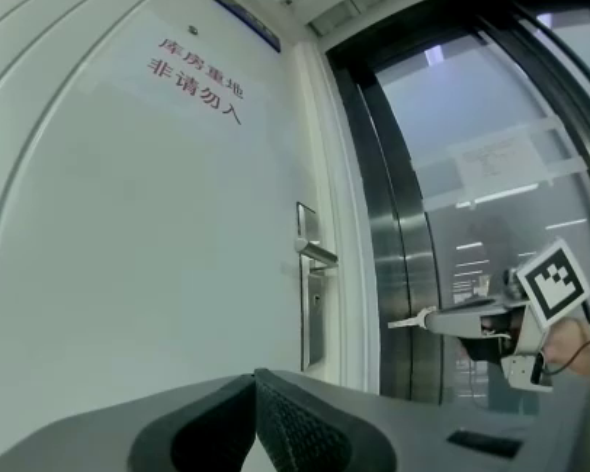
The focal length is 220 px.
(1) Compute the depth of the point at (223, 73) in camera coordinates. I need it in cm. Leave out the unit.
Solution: 38.7
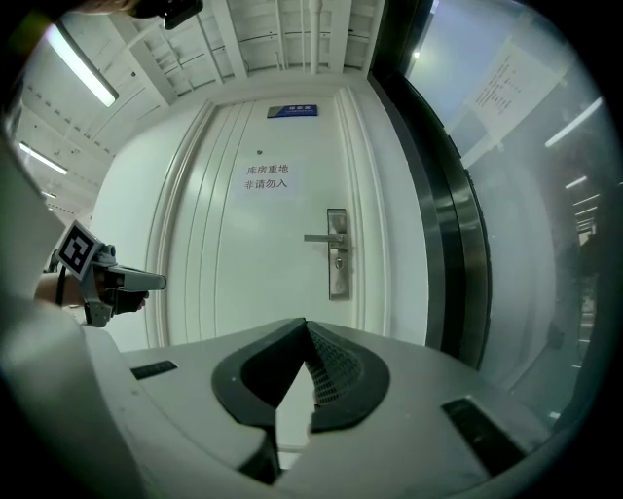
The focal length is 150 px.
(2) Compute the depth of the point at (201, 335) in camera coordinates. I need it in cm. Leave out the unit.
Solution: 46.1
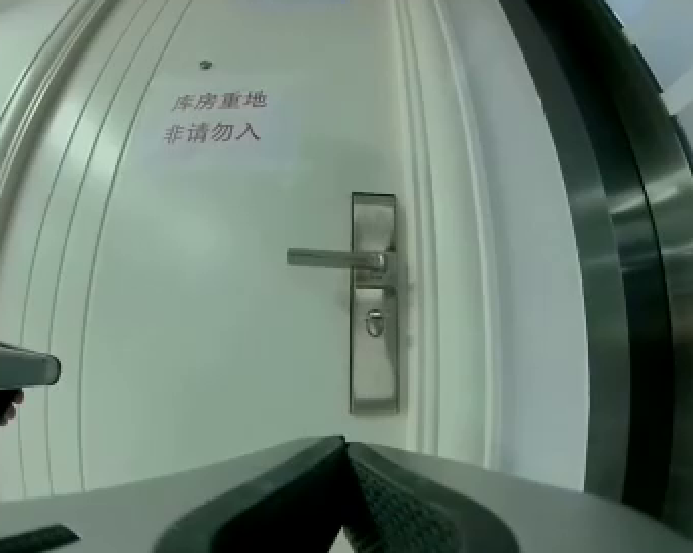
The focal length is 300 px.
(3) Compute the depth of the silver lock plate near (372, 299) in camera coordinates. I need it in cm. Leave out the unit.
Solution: 44.1
